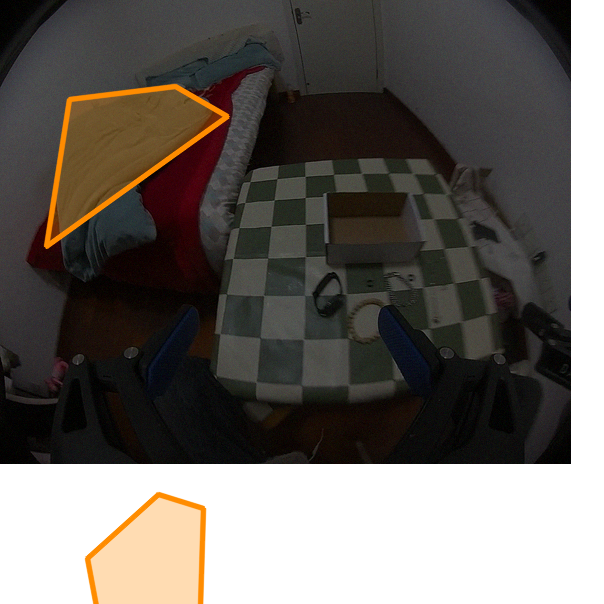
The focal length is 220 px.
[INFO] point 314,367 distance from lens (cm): 29.6
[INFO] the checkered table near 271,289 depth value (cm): 38.2
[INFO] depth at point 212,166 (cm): 57.7
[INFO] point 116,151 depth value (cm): 51.3
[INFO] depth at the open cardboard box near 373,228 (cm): 41.4
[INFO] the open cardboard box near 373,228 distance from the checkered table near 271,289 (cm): 23.0
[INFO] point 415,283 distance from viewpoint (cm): 33.8
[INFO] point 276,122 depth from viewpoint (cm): 158.7
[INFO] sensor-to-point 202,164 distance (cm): 57.3
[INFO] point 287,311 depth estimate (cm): 35.5
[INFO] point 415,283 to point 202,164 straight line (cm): 60.7
